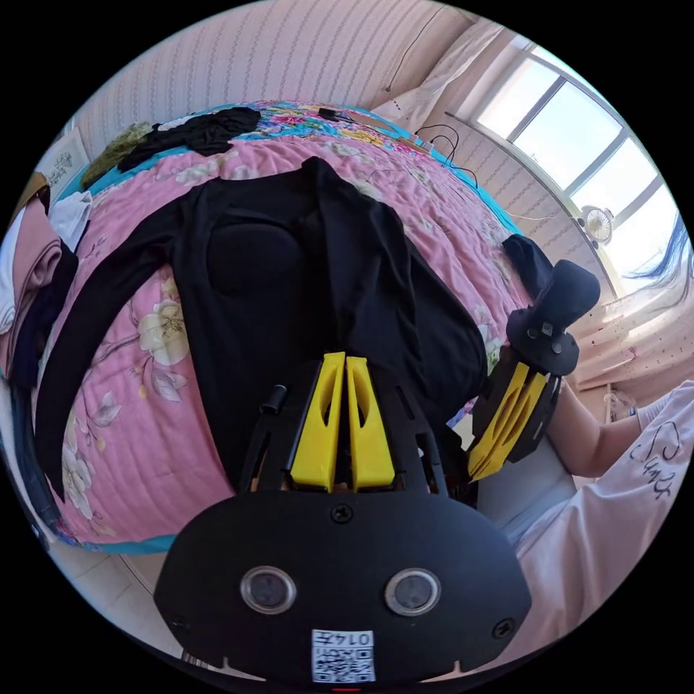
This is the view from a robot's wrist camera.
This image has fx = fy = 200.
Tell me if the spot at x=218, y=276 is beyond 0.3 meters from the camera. No
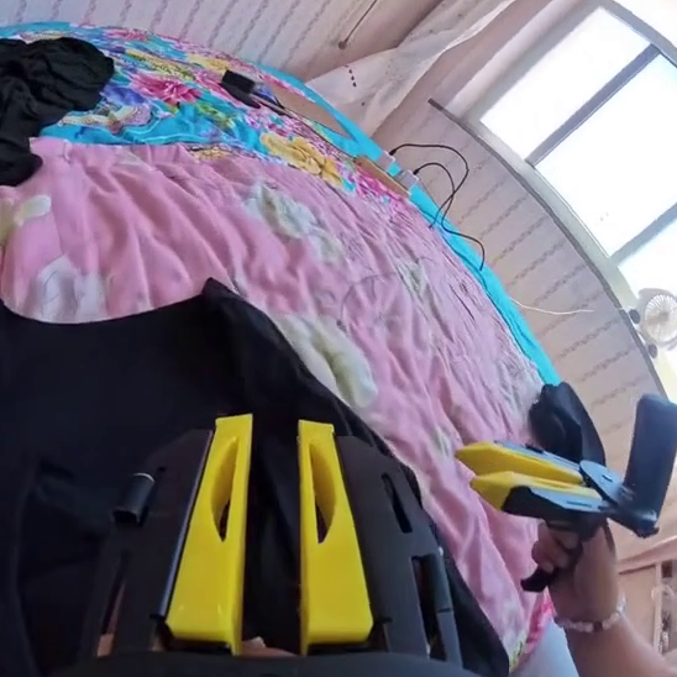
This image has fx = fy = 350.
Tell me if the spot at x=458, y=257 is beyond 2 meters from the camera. No
